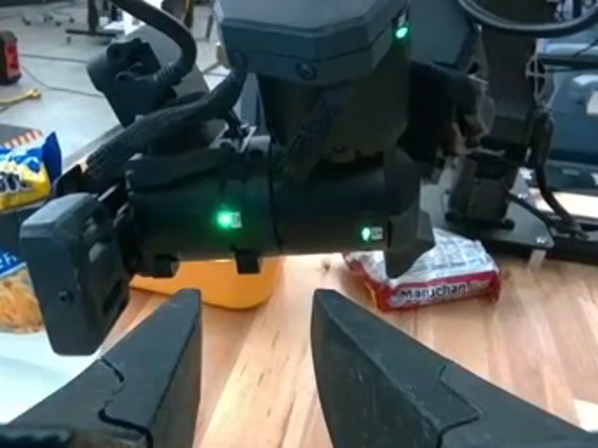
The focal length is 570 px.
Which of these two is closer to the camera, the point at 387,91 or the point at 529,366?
the point at 387,91

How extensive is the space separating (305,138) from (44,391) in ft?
0.78

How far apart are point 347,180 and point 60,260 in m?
0.12

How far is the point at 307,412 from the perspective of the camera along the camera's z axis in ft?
1.20

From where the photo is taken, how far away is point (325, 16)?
181mm

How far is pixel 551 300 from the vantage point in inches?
20.33

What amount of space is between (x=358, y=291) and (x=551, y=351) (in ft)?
0.49

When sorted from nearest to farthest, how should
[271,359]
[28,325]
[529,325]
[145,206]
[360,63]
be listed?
[360,63], [145,206], [28,325], [271,359], [529,325]

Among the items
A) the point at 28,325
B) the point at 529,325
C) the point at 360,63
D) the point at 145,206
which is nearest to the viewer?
the point at 360,63

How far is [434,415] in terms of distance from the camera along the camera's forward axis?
0.06 metres

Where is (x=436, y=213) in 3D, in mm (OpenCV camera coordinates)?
(139, -11, 608)

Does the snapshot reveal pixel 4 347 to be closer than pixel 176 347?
No

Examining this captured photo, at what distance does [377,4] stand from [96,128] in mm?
3442

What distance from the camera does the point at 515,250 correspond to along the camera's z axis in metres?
0.57

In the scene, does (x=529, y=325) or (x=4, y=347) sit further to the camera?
(x=529, y=325)

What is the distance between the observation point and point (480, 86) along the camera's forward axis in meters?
0.25

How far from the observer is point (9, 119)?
3.33 meters

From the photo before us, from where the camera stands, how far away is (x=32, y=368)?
338 millimetres

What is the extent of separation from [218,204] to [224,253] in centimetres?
2.6

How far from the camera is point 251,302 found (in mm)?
451

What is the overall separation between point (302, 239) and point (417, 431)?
181 millimetres

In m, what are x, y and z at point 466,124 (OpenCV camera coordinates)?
(0.072, -0.044, 0.262)

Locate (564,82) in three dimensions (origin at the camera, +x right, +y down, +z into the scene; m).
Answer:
(0.809, -0.438, 1.876)
